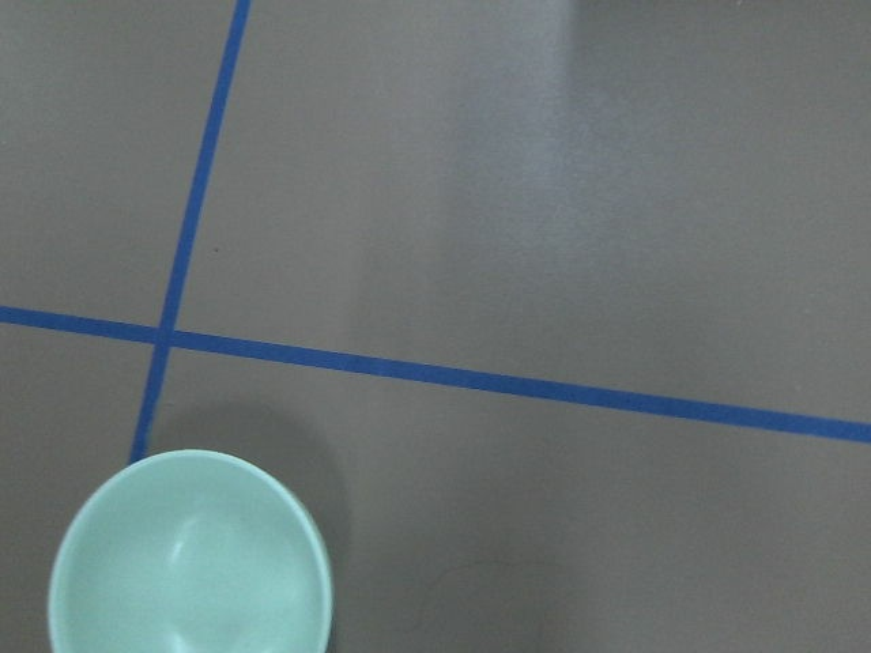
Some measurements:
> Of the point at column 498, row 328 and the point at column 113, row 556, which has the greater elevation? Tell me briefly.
The point at column 113, row 556 is higher.
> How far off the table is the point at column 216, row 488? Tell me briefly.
It's 0.020 m up.
